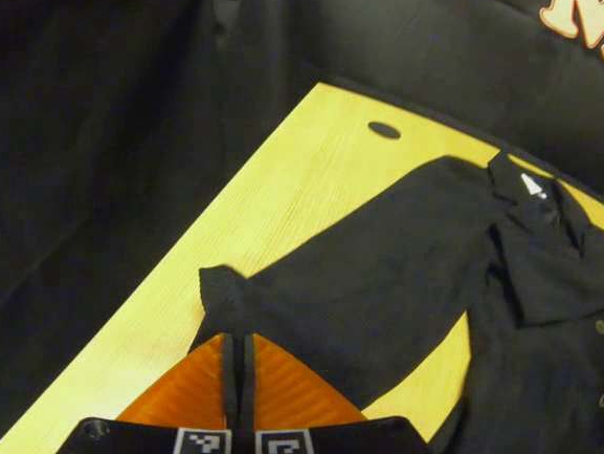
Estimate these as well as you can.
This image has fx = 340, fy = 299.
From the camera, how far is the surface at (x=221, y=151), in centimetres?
~86.6 centimetres
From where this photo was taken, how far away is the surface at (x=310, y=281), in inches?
~9.2 inches
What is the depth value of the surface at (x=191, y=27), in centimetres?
~55.9 centimetres
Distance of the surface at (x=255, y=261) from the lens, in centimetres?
~24.1 centimetres
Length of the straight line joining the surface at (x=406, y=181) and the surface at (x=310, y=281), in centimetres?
~19.2 centimetres
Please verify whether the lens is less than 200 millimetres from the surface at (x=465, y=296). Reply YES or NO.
NO
